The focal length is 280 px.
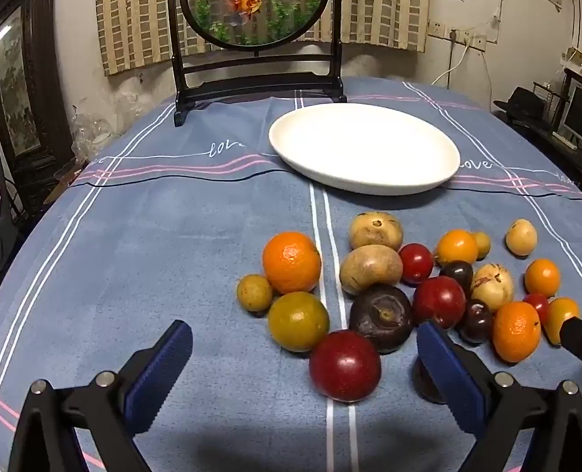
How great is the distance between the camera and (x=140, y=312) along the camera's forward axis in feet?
0.627

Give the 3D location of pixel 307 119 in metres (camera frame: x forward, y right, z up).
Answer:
(0.403, 0.024, 0.182)

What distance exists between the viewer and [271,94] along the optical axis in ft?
1.883

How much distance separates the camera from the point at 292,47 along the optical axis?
988 mm

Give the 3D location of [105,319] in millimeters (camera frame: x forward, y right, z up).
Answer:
(185, -157, -68)

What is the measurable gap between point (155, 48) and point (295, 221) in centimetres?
119.3

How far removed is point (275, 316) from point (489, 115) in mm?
704

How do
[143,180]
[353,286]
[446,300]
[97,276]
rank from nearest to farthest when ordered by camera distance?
[446,300], [353,286], [97,276], [143,180]

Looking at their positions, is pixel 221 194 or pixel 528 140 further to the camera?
pixel 528 140

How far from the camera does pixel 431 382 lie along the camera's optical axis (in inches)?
5.07

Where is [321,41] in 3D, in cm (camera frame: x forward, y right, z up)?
(91.6, 11.4, 79.7)

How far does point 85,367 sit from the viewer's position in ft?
0.498

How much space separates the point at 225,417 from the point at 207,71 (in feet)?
4.228

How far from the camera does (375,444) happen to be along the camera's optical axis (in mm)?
118

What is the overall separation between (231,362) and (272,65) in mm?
1212

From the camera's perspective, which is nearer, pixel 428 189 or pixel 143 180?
pixel 428 189

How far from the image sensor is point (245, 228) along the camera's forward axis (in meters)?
0.256

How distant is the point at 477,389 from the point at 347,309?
136 millimetres

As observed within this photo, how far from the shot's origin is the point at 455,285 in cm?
15.8

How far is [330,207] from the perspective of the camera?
26.9 centimetres

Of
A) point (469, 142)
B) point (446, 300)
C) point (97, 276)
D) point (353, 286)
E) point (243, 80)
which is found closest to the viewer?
point (446, 300)

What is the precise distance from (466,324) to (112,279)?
11.51 inches
